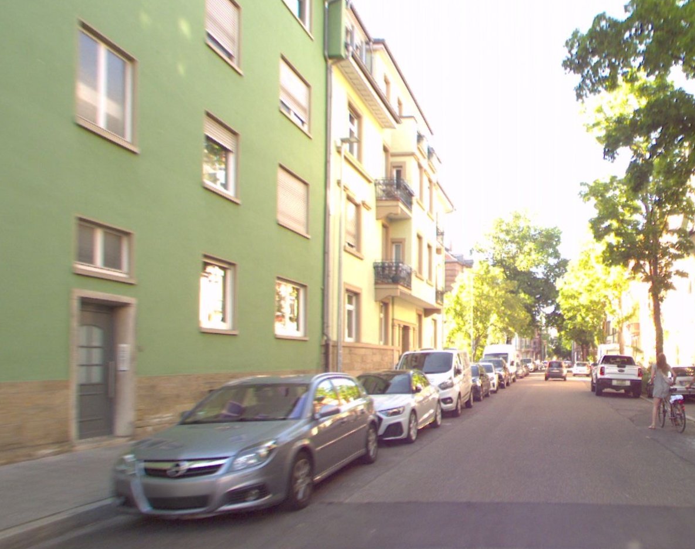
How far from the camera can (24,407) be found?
9.14m

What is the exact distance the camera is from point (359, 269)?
2217 cm

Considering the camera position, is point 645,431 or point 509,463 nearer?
point 509,463

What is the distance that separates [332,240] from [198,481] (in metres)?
14.4

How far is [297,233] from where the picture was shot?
1729 centimetres

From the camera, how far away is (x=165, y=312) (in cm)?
1203

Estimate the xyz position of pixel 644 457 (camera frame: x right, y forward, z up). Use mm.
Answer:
(4539, 7763, -2770)

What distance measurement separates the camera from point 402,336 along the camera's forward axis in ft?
88.0

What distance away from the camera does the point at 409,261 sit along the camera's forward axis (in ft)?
83.8

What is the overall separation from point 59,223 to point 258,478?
5.95m

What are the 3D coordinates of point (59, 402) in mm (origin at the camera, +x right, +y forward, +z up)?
(-4029, 9694, -1926)

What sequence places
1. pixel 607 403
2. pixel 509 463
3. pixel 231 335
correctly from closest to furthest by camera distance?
1. pixel 509 463
2. pixel 231 335
3. pixel 607 403

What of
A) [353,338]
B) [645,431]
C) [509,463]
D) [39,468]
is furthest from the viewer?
[353,338]

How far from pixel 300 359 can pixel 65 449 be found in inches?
315

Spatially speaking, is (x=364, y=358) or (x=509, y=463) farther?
(x=364, y=358)

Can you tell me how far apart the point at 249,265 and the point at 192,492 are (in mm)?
9656

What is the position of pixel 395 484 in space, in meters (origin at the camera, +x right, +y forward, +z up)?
(0.61, 7.21, -2.66)

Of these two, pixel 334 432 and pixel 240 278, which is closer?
pixel 334 432

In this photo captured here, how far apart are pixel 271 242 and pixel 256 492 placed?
10.7 m

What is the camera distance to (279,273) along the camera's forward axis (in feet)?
53.7

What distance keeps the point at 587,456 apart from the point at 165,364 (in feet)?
26.2

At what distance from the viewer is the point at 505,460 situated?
324 inches

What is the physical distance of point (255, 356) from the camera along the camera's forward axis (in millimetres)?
14905
